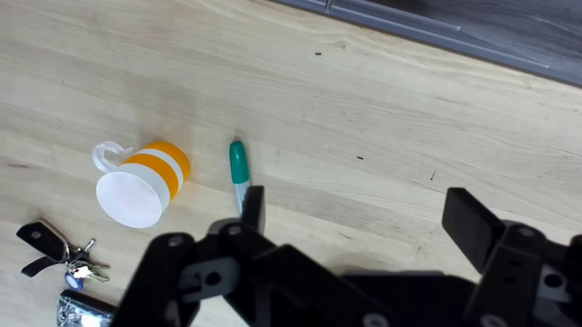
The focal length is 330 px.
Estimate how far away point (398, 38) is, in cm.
32.2
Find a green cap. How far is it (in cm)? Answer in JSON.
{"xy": [239, 167], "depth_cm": 39.3}
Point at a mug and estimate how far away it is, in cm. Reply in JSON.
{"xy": [140, 184], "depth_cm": 34.4}
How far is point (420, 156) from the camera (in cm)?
37.6
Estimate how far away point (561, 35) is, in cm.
110.8
